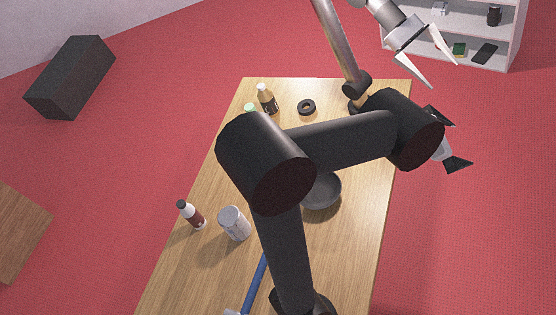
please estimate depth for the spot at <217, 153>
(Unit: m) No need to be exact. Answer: 0.6 m.
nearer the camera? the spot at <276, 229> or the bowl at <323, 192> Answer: I'd say the spot at <276, 229>.
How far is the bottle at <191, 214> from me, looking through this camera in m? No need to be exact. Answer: 1.3 m from the camera.
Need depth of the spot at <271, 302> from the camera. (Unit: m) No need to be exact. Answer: 1.0 m from the camera.
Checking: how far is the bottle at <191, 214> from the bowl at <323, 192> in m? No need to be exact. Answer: ~0.4 m
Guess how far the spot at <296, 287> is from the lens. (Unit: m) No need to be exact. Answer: 0.8 m.
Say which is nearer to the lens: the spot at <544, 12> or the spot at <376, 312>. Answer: It's the spot at <376, 312>.
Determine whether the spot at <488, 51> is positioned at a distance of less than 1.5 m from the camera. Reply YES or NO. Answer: NO
